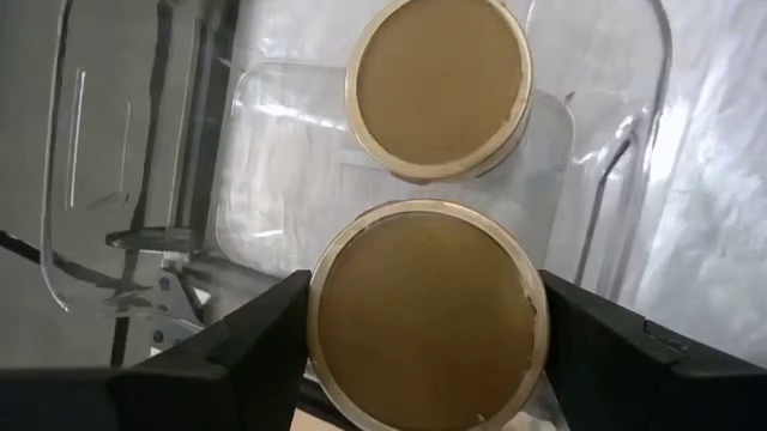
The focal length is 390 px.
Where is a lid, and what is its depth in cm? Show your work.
Location: (422, 314)
Edges: (308, 314), (548, 314)
Size in pixels = 548 − 308 = 240 px
True size ≈ 5.5 cm
Depth = focal length × true size ÷ size in pixels = 390 × 5.5 ÷ 240 = 8.9 cm
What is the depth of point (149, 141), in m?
0.317
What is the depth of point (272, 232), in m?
0.282
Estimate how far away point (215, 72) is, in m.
0.279
